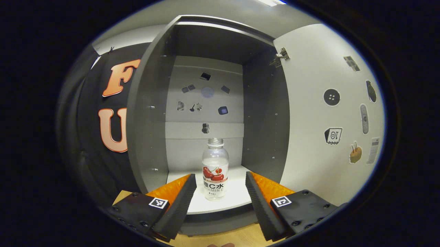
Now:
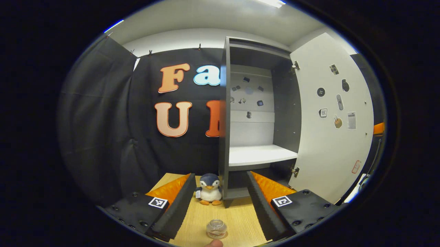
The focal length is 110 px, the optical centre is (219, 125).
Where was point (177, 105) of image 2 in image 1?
[118, 112]
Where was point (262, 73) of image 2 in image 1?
[230, 68]
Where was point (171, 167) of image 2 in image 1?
[125, 185]
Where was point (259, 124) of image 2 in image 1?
[220, 141]
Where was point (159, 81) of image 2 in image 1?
[106, 82]
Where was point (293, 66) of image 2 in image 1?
[278, 55]
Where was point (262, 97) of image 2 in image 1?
[227, 102]
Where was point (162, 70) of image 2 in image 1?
[112, 68]
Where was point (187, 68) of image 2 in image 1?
[139, 64]
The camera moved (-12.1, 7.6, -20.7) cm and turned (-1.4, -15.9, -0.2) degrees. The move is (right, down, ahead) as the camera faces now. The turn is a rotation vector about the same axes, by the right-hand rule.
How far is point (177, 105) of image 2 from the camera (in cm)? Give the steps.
Match in image 1: (118, 112)
Lens distortion: too large to triangulate
Depth by eye: about 79.7 cm
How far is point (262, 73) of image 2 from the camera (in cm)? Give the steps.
Match in image 1: (230, 68)
Lens distortion: too large to triangulate
Depth by eye: about 67.1 cm
